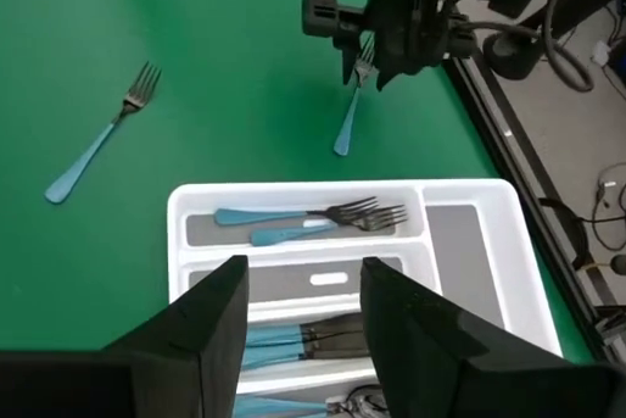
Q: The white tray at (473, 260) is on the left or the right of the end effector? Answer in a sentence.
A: The white tray at (473, 260) is positioned to the gripper's right.
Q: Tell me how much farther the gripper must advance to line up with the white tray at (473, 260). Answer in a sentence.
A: For the fingertips to be even with the white tray at (473, 260), the arm must advance 311 mm.
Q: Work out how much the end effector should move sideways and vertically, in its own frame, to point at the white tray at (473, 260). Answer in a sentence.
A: Aligning the claw with the white tray at (473, 260) in gripper coordinates takes 231 mm to the right and 171 mm down.
